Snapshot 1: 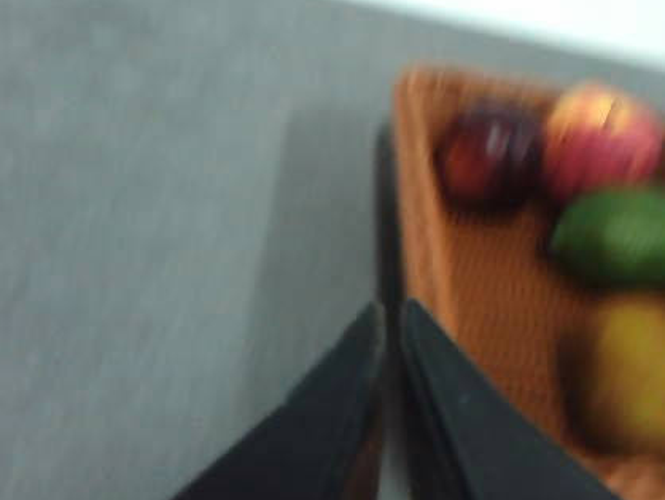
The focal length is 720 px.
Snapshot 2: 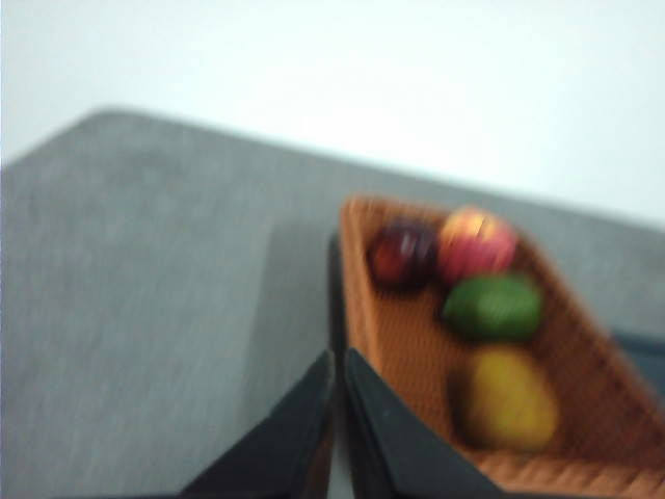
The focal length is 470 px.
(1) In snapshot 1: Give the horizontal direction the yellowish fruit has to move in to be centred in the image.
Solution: left
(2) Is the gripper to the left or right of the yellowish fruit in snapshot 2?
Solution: left
